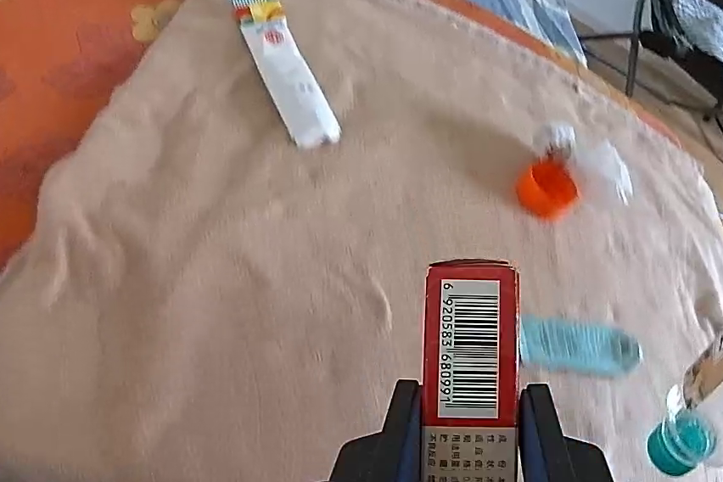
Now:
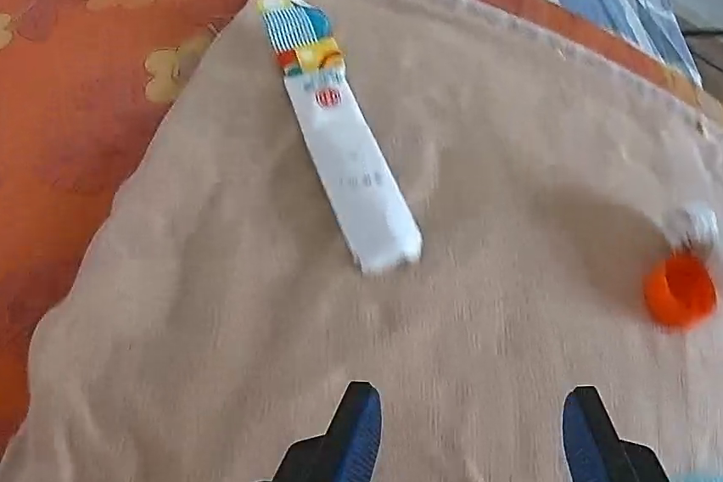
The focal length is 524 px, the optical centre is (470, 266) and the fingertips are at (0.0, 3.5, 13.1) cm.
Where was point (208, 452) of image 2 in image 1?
[178, 253]
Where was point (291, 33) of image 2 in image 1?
out of view
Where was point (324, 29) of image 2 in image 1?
out of view
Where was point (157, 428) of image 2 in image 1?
[140, 234]
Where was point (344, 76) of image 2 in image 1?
[286, 25]
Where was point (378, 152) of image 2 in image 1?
[309, 73]
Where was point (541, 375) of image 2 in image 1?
[432, 234]
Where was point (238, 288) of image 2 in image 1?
[205, 152]
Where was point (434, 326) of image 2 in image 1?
[348, 186]
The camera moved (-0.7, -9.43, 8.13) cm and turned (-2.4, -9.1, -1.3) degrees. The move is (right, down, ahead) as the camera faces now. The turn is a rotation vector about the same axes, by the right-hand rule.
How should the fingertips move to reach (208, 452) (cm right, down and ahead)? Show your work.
Same point in image 1: (178, 253)
Lens distortion: too large to triangulate
Depth by eye ~ 18.1 cm
Right of the camera ~ -10.5 cm
Down from the camera ~ 7.5 cm
Offset = (right, down, depth) - fingertips = (-10.5, 7.5, 18.1) - (0.0, 3.5, 13.1) = (-10.5, 4.0, 5.0) cm
Between the fingers? no
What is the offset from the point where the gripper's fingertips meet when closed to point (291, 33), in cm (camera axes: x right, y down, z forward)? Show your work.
Same point in image 1: out of view, so can't triangulate
Depth by eye ~ 29.0 cm
Right of the camera ~ -11.1 cm
Down from the camera ~ -14.5 cm
Offset = (right, down, depth) - fingertips = (-11.1, -14.5, 29.0) - (0.0, 3.5, 13.1) = (-11.1, -18.0, 15.9) cm
Between the fingers? no
